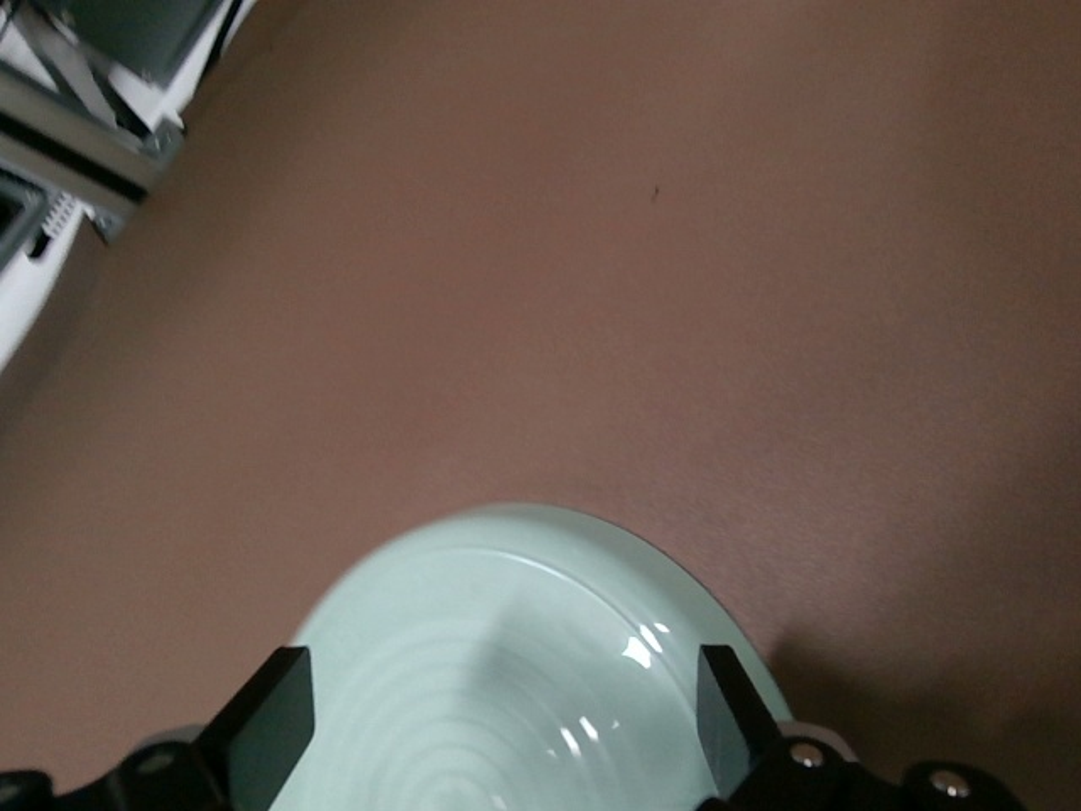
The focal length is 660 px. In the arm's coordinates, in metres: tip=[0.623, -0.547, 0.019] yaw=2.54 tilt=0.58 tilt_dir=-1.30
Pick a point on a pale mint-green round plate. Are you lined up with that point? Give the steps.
Pale mint-green round plate: pixel (504, 659)
Going straight down, the gripper lands at: (506, 660)
Gap right in the image ~ -0.001 m
Gap up in the image ~ 0.000 m
Image right, in the arm's axes = (cos(yaw), sin(yaw)) = (cos(2.54), sin(2.54)) = (-0.824, 0.566)
Image up, in the arm's axes = (-sin(yaw), cos(yaw)) = (-0.566, -0.824)
Move = gap right * image right + gap up * image up = -0.001 * (-0.824, 0.566) + 0.000 * (-0.566, -0.824) = (0.001, -0.001) m
Goal = tip + move = (0.623, -0.547) + (0.001, -0.001) = (0.624, -0.548) m
Length of the move = sqrt(0.001**2 + (-0.001)**2) = 0.001 m
Lined up (within 0.02 m)? 0.001 < 0.02, so yes
